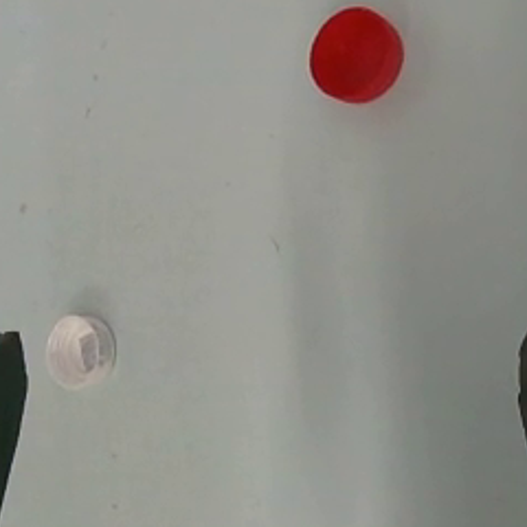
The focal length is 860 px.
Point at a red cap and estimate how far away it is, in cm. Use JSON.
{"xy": [354, 55], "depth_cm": 29.6}
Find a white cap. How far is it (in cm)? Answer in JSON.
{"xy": [84, 350], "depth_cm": 36.9}
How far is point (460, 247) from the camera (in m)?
0.280
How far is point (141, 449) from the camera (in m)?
0.348
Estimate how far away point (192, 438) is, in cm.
33.4
